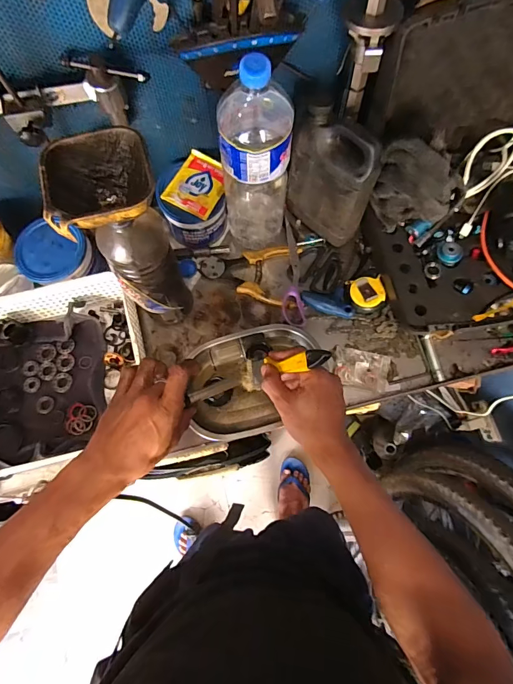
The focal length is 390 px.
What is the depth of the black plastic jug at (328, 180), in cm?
58.0
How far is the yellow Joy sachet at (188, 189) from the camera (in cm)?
59.1
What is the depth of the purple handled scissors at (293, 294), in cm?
63.6
